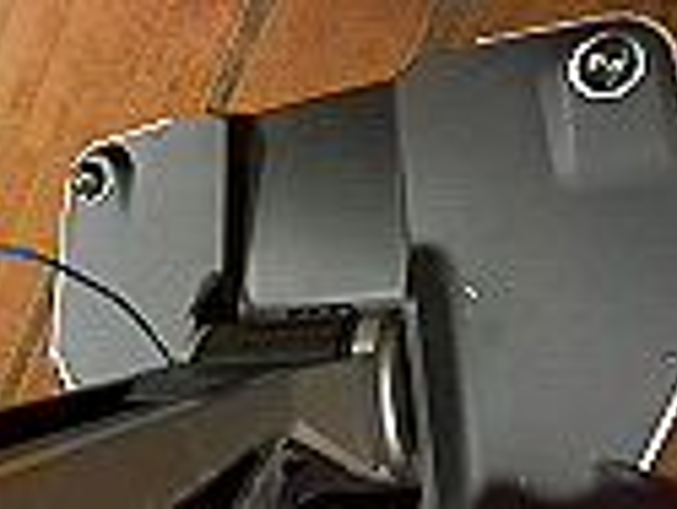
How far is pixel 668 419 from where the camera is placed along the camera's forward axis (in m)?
0.334

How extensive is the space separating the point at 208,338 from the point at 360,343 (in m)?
0.122

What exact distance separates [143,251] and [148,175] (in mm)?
85

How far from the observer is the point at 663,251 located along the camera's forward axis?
1.162ft

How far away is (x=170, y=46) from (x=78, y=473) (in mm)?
927

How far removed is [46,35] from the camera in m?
1.043

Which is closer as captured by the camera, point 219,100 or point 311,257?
point 311,257

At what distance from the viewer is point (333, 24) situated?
30.68 inches

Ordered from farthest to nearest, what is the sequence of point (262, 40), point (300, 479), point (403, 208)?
1. point (262, 40)
2. point (403, 208)
3. point (300, 479)

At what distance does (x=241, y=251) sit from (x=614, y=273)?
0.352m

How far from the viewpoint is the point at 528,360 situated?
369mm

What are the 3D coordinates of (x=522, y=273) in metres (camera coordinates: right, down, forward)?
(0.147, 0.015, 0.383)

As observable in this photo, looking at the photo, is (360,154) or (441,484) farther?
(360,154)

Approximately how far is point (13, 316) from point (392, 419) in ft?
3.340

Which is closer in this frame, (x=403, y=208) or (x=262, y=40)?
(x=403, y=208)

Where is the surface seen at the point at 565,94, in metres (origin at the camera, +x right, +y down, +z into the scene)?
(0.186, -0.131, 0.391)

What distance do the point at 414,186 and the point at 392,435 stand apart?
20.9cm

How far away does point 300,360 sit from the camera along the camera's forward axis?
339 millimetres

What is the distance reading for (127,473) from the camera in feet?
0.526

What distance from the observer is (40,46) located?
104.7cm

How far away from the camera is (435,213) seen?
41.5cm

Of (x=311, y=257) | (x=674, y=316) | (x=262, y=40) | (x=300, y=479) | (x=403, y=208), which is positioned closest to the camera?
(x=300, y=479)

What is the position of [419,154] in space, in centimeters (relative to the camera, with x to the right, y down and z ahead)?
(7.2, -8.9, 43.1)
